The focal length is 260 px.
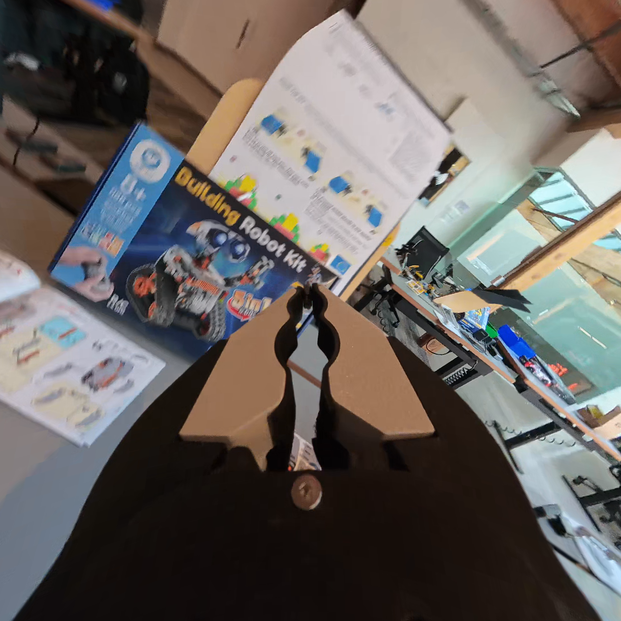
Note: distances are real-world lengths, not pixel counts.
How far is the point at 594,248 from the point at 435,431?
550.5cm

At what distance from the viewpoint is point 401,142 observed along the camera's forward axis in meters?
0.420

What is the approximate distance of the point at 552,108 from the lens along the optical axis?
10.962 ft

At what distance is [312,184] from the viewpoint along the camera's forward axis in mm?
416

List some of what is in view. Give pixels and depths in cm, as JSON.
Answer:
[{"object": "blue kit box", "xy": [174, 248], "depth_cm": 34.7}]

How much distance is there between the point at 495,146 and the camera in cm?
363.5

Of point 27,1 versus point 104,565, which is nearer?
point 104,565

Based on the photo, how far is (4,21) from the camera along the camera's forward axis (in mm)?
1623

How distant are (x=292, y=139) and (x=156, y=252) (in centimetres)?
26.0

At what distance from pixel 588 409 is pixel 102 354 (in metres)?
3.295

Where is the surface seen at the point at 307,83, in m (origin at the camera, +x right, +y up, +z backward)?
(-0.005, 0.333, -0.383)

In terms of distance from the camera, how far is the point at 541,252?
252.2 cm

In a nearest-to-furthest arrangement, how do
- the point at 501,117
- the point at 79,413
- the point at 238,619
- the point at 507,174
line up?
the point at 238,619, the point at 79,413, the point at 501,117, the point at 507,174

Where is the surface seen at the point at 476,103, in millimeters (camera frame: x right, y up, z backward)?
(2192, 2730, -3438)

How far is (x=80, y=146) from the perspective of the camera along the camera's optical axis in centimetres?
176.5

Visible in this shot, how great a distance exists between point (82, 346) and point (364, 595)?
16.04 inches

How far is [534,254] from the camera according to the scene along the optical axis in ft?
8.455

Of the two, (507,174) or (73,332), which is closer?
(73,332)
